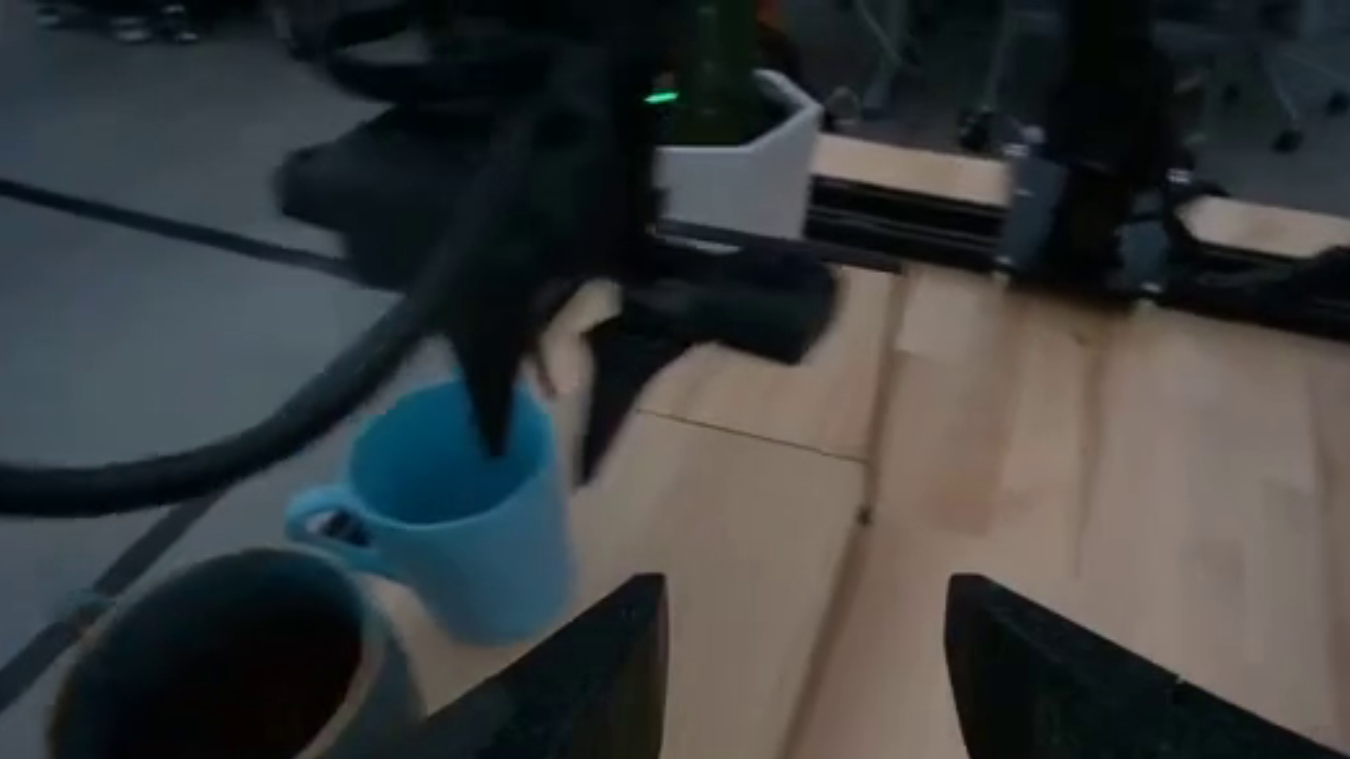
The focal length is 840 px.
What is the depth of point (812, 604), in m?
0.408
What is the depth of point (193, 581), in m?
0.283
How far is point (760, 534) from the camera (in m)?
0.437
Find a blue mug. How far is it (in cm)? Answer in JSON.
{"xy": [498, 594], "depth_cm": 36.3}
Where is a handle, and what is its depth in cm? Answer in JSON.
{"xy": [327, 501], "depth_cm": 33.9}
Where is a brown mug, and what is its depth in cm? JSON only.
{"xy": [239, 669], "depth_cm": 30.3}
